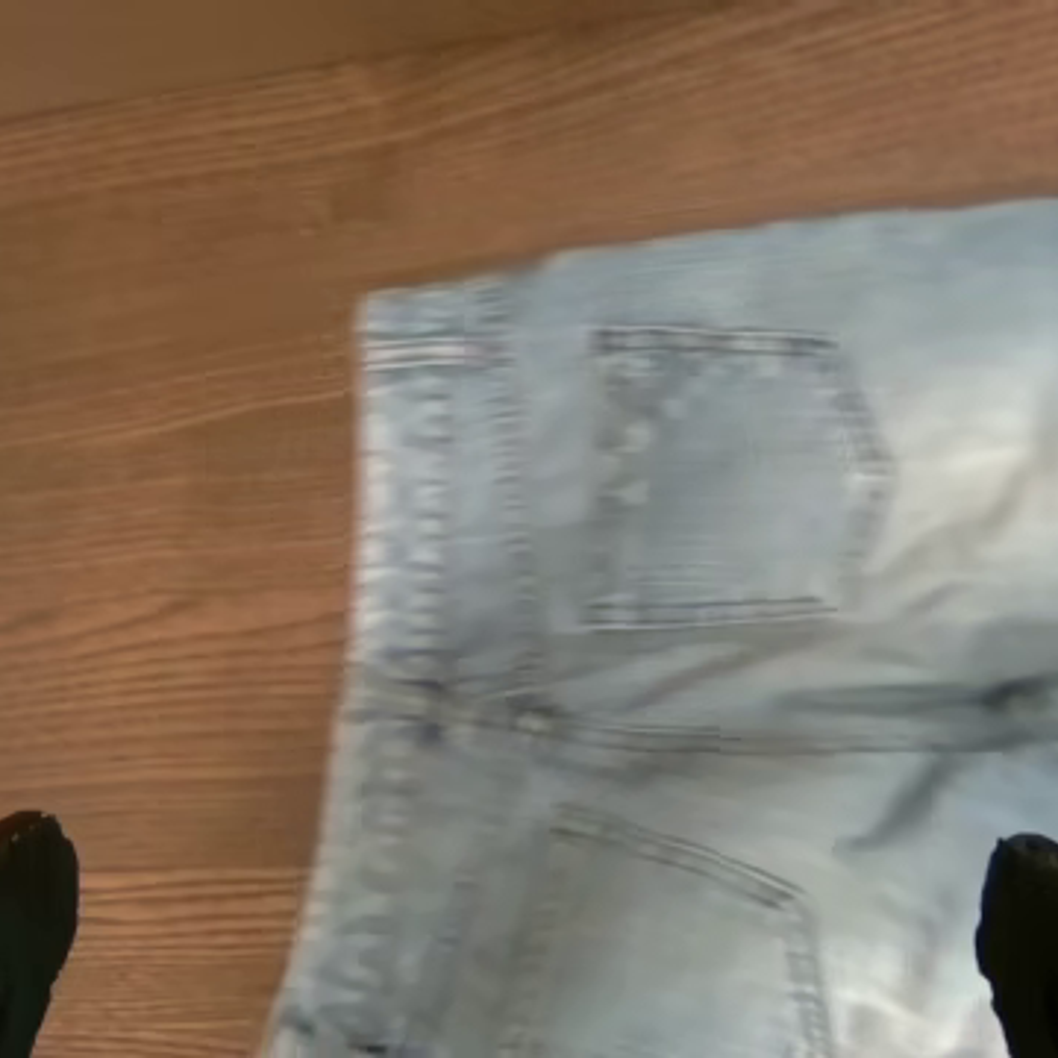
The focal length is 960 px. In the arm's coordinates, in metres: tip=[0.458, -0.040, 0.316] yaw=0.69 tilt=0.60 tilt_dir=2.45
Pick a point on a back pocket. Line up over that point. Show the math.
Back pocket: pixel (745, 465)
Where the gripper would land: (624, 711)
Gap right in the image: about 0.052 m
Gap up in the image: about 0.105 m
Image right, in the arm's axes = (cos(yaw), sin(yaw)) = (cos(0.69), sin(0.69)) = (0.771, 0.637)
Image up, in the arm's axes = (-sin(yaw), cos(yaw)) = (-0.637, 0.771)
Move = gap right * image right + gap up * image up = 0.052 * (0.771, 0.637) + 0.105 * (-0.637, 0.771) = (-0.027, 0.114) m
Target = tip + move = (0.458, -0.040) + (-0.027, 0.114) = (0.431, 0.074) m
Distance to move = sqrt((-0.027)^2 + 0.114^2) = 0.117 m
Lined up already (within 0.02 m)? 0.117 >= 0.02, so no
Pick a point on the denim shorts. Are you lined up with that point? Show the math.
Denim shorts: pixel (889, 501)
Where the gripper would land: (624, 711)
Gap right in the image: about 0.112 m
Gap up in the image: about 0.089 m
Image right, in the arm's axes = (cos(yaw), sin(yaw)) = (cos(0.69), sin(0.69)) = (0.771, 0.637)
Image up, in the arm's axes = (-sin(yaw), cos(yaw)) = (-0.637, 0.771)
Move = gap right * image right + gap up * image up = 0.112 * (0.771, 0.637) + 0.089 * (-0.637, 0.771) = (0.030, 0.140) m
Target = tip + move = (0.458, -0.040) + (0.030, 0.140) = (0.488, 0.100) m
Distance to move = sqrt(0.030^2 + 0.140^2) = 0.143 m
Lined up (within 0.02 m)? 0.143 >= 0.02, so no
